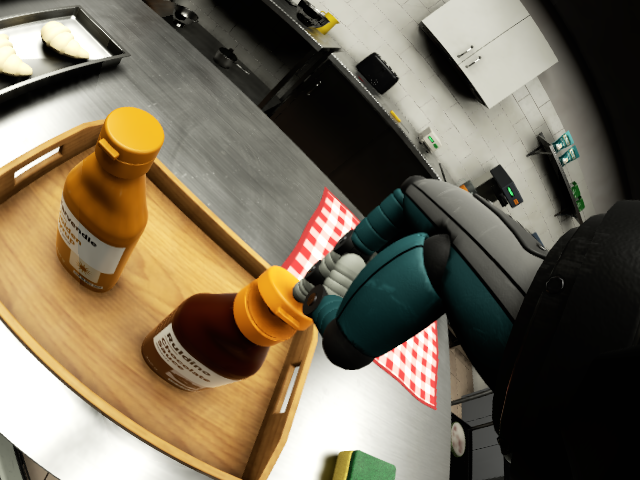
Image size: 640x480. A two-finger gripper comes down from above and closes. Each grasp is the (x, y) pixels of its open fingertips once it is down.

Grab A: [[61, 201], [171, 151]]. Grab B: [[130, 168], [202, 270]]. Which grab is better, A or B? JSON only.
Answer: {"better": "A", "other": "finger_hits_object"}

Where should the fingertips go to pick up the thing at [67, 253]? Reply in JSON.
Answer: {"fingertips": [[88, 131], [165, 181]]}

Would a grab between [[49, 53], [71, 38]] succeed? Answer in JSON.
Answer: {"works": true}

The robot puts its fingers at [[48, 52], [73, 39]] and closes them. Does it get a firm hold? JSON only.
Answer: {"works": true}

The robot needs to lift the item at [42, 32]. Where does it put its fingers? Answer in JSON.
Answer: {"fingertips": [[43, 54], [78, 39]]}

